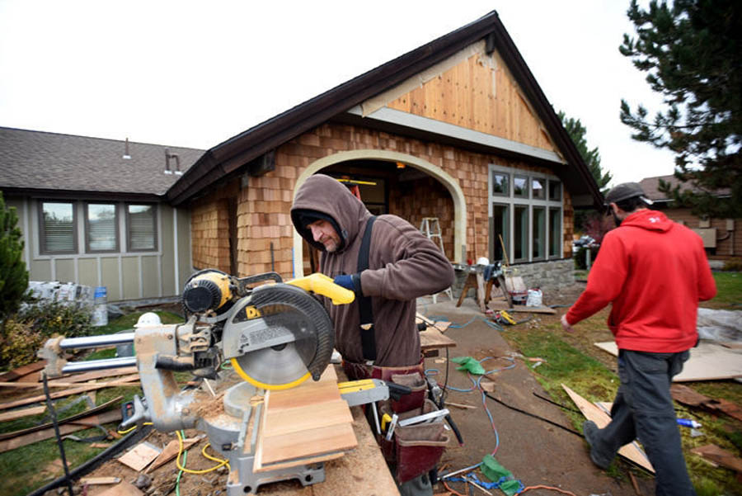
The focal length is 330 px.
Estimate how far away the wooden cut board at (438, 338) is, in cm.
277.3
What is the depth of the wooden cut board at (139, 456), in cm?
267.0
